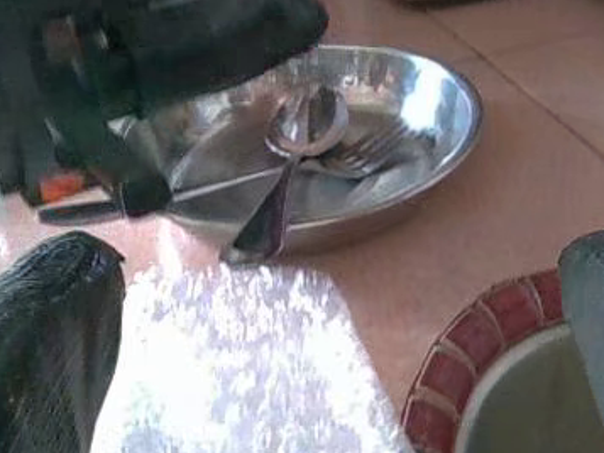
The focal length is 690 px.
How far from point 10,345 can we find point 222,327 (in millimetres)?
130

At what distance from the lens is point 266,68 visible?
0.23m

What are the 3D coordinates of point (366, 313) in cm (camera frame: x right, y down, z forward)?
(2.3, 3.1, 24.4)

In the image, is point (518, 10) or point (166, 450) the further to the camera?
point (518, 10)

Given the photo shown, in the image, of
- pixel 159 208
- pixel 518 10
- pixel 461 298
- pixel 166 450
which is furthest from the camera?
pixel 518 10

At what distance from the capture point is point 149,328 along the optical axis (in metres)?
0.20

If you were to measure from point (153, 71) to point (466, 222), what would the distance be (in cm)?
14.4

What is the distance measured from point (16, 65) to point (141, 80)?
0.120ft

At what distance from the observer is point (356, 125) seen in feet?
1.12

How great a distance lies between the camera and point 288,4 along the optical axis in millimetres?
223

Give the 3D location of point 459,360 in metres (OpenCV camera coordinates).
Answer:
(0.053, 0.046, 0.227)

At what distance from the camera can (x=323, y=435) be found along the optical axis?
163mm

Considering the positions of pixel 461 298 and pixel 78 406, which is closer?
pixel 78 406

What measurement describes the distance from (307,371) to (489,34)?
0.31 metres

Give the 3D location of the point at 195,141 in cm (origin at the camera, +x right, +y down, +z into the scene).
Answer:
(-5.5, -4.5, 34.7)

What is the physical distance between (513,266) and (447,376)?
0.191 feet

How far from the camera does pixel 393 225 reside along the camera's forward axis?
0.923 feet

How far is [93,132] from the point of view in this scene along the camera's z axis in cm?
18.9

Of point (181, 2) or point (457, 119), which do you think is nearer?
point (181, 2)

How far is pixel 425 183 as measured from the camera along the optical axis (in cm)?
27.1

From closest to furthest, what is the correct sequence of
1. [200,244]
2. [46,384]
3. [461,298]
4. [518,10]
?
[46,384] < [461,298] < [200,244] < [518,10]

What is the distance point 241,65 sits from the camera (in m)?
0.22

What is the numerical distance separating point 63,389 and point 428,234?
0.22 m
